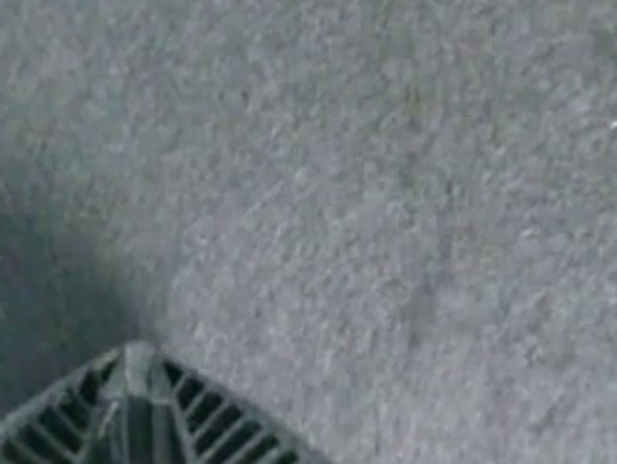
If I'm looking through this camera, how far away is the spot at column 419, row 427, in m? Around 0.133 meters.
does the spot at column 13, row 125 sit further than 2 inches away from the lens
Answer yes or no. yes
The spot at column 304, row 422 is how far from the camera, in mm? 131 millimeters from the camera.
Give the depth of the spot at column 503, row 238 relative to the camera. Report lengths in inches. It's 5.3 inches away.
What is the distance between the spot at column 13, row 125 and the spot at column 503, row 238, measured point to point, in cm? I'd say 7.8 centimeters.
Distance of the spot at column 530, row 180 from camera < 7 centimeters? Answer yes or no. no
